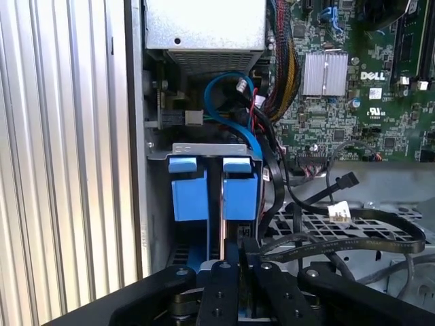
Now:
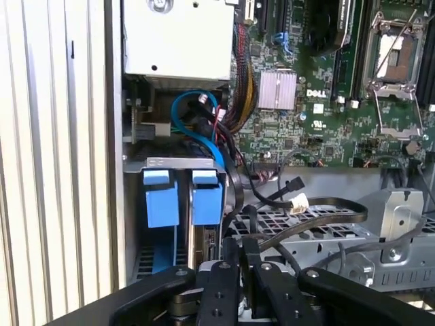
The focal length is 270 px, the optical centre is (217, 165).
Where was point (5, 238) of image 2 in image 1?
[53, 229]
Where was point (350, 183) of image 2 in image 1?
[417, 180]
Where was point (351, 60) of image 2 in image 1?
[417, 33]
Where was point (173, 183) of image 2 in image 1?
[202, 172]
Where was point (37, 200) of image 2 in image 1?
[81, 194]
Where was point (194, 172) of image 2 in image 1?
[225, 159]
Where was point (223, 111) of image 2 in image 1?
[263, 98]
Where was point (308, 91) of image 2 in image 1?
[363, 73]
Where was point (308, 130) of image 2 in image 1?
[363, 119]
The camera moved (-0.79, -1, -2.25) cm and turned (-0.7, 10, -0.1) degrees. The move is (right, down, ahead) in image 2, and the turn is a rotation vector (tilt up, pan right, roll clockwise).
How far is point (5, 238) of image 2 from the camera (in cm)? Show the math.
In image 1: (53, 229)
Lens distortion: small
With the camera's turn undone = (53, 229) rotated by (0.7, -10, 0.1) degrees = (-19, 234)
Parallax in x = -19 − 5 = -24 px
Pixels from centre = -19 − 217 = -236 px
Depth = (focal length × move right − pixels from centre × move ahead) ÷ parallax = (270 × (-0.79) − (-236) × (-2.25)) ÷ (-24) = (-213.3 − 531) ÷ (-24) = -744.3 ÷ (-24) = 31.0 cm
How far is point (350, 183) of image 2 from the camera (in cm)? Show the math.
In image 1: (417, 180)
Lens distortion: small
With the camera's turn undone = (417, 180) rotated by (0.7, -10, 0.1) degrees = (352, 176)
Parallax in y = 176 − 183 = -7 px, too small to triangulate
Estimated depth ≈ 37.6 cm
